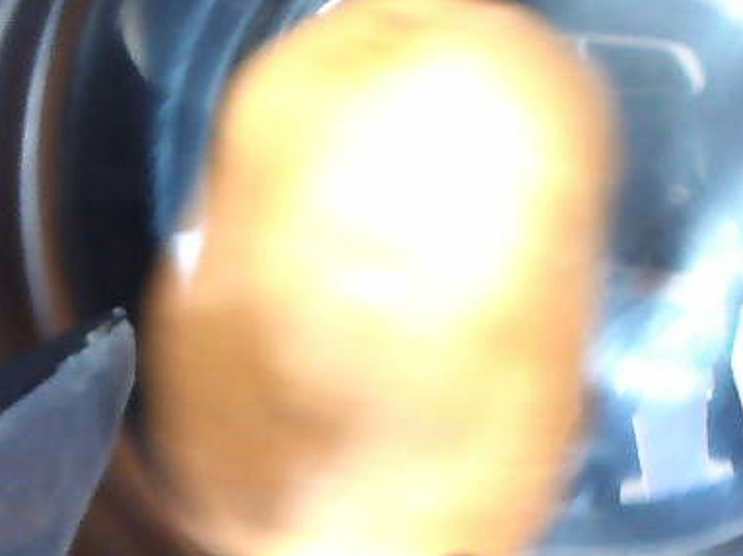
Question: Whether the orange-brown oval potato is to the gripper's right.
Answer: no

